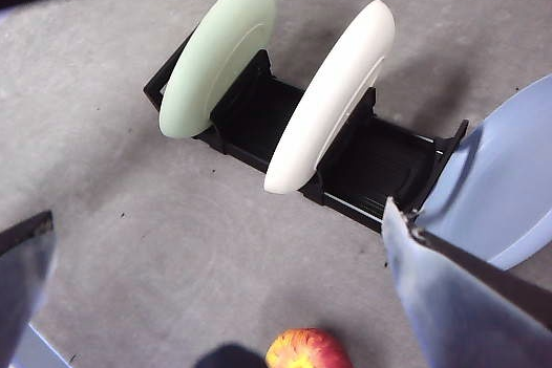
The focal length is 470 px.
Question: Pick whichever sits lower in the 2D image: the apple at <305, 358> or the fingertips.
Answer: the apple at <305, 358>

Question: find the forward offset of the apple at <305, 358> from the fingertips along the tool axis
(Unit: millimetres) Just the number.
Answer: 166

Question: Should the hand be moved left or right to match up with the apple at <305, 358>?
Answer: right

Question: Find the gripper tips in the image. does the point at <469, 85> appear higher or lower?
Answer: higher

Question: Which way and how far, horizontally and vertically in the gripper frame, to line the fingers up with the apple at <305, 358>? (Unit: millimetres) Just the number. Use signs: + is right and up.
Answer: (64, -225)

